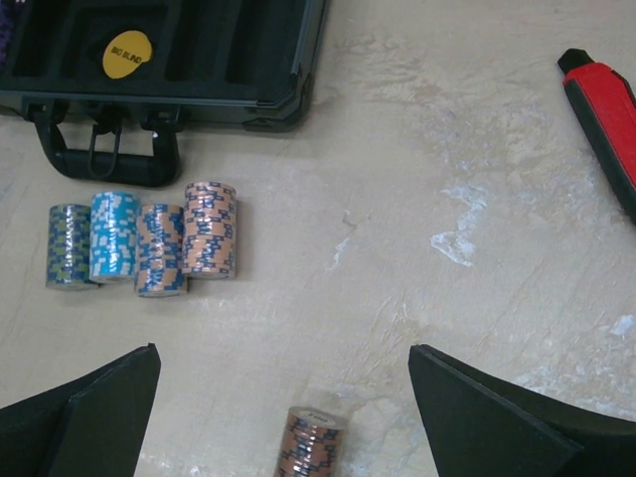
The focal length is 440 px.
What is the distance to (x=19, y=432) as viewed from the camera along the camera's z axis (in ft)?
0.21

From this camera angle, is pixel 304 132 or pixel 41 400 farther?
pixel 304 132

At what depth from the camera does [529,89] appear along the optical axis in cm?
33.2

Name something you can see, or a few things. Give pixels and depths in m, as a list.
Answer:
- case (299, 57): 0.314 m
- yellow button (127, 54): 0.368 m

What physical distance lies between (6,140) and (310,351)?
37.3cm

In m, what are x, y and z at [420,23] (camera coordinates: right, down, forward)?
(0.082, -0.175, 0.361)

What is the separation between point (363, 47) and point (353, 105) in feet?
0.17

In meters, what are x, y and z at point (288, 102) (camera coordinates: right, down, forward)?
(-0.022, -0.097, 0.313)

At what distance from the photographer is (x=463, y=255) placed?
0.32m

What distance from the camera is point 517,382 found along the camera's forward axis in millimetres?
291

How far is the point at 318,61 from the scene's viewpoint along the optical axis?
36.7 cm

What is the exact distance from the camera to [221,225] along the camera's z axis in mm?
320

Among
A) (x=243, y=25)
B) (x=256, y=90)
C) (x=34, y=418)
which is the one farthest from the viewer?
(x=243, y=25)

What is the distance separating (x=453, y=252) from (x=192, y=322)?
0.20 meters

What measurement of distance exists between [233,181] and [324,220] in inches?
3.35

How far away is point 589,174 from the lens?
311 millimetres

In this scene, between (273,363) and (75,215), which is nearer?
(273,363)

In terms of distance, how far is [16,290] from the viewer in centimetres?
38.0
